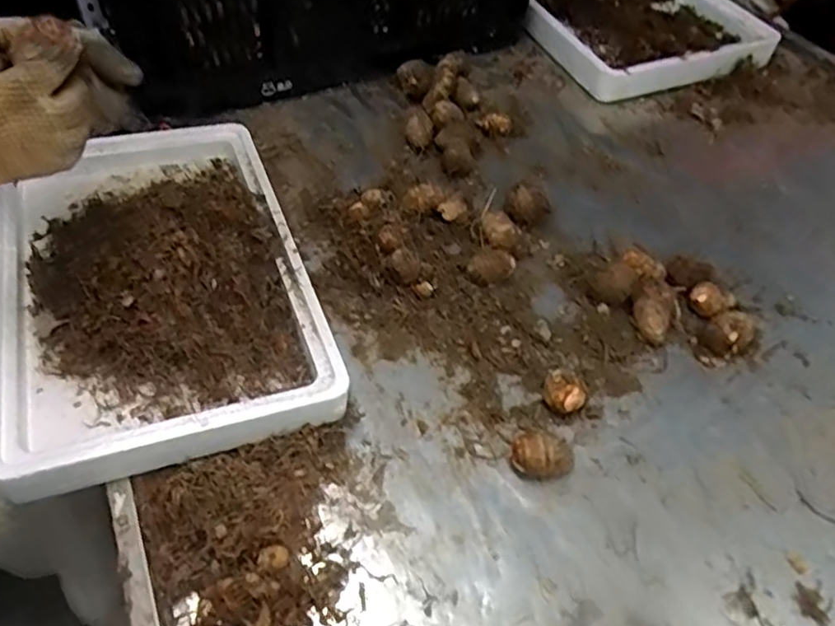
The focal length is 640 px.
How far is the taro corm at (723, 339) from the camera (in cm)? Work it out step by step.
Opposite edges: (695, 335), (758, 335)
Real size ≈ 6.3 cm
Apparent size = 758 - 695 = 63 px
Depth = focal length · real size / apparent size = 640 · 6.3 / 63 = 64.0 cm
